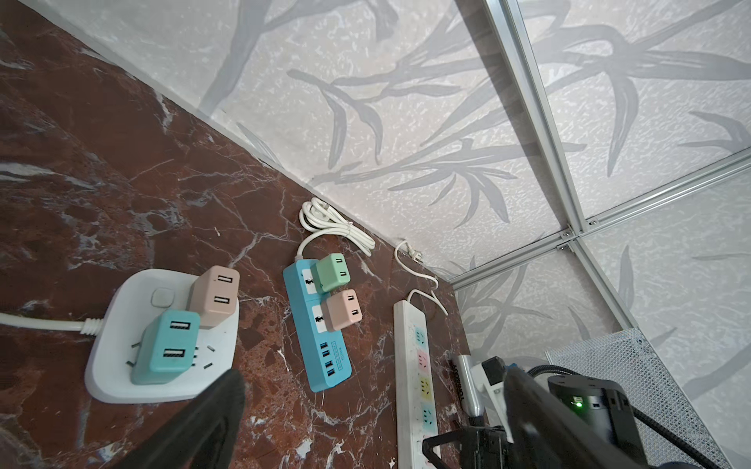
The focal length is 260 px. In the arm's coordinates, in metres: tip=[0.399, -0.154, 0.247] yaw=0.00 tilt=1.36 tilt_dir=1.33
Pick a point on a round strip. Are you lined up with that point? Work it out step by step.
Round strip: at (122, 378)
Going straight down, the gripper lands at: (143, 459)
Gap right in the image ≈ -0.043 m
Gap up in the image ≈ 0.038 m
Image right, in the arm's axes = (cos(yaw), sin(yaw)) = (cos(0.00), sin(0.00)) = (1.000, 0.000)
Image up, in the arm's axes = (-sin(yaw), cos(yaw)) = (0.000, 1.000)
Move = gap right × image right + gap up × image up = -0.043 × (1.000, 0.000) + 0.038 × (0.000, 1.000) = (-0.043, 0.038) m
New position = tip + move = (0.399, -0.154) + (-0.043, 0.038) = (0.356, -0.116) m
Distance to move = √((-0.043)² + 0.038²) = 0.057 m
Lined up (within 0.02 m)? 0.057 ≥ 0.02, so no
